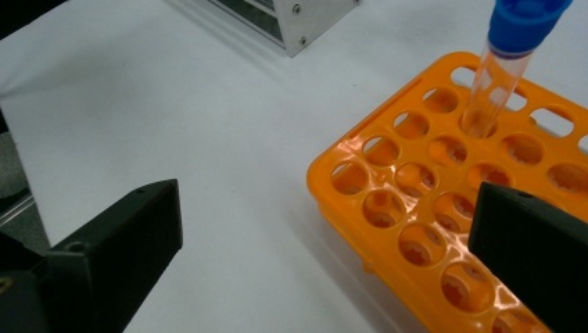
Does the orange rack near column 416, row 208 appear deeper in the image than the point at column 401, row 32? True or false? false
